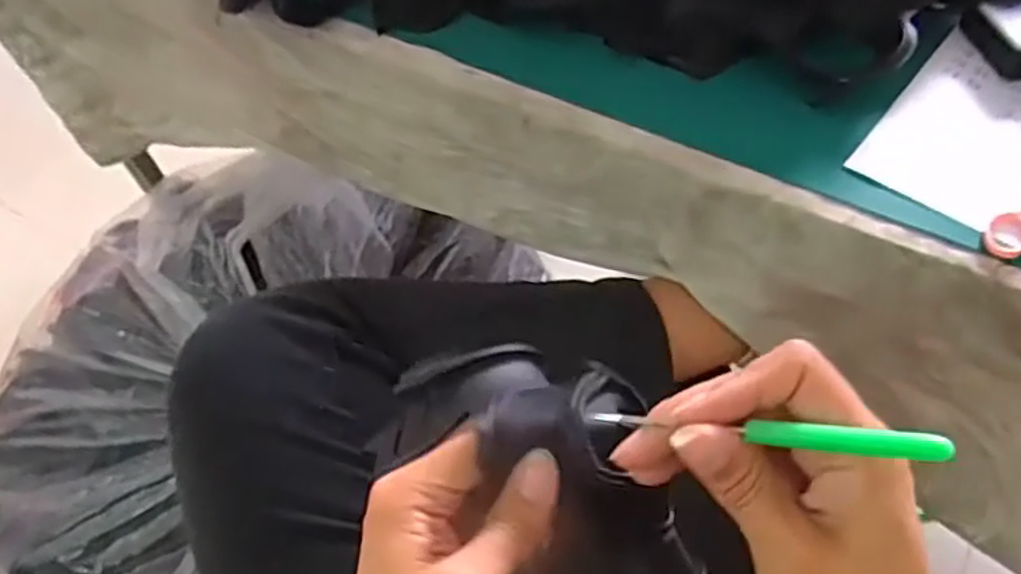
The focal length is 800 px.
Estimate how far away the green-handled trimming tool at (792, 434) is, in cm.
26.6
